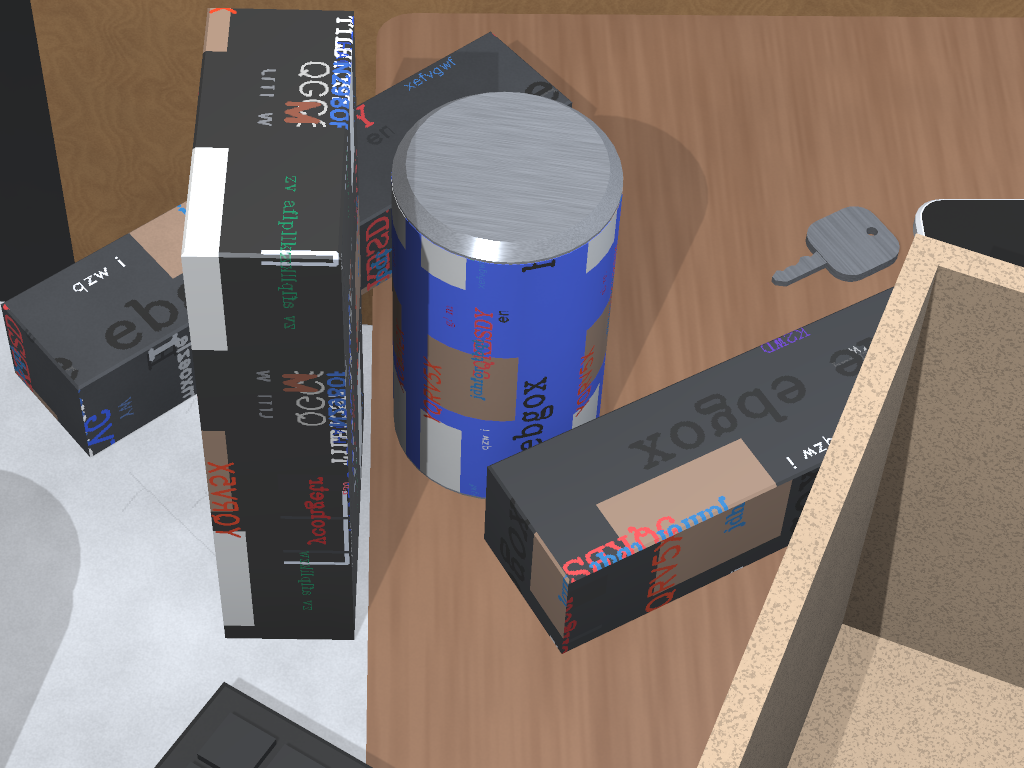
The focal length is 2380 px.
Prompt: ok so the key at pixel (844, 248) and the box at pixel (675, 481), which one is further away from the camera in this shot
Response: the key

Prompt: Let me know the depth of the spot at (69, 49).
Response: 114.8 centimeters

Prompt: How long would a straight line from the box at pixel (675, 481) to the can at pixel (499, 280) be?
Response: 9.1 centimeters

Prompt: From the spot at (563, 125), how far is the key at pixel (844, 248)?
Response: 16.8 centimeters

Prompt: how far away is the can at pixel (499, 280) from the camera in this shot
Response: 66.4 centimeters

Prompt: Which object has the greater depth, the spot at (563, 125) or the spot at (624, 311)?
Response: the spot at (624, 311)

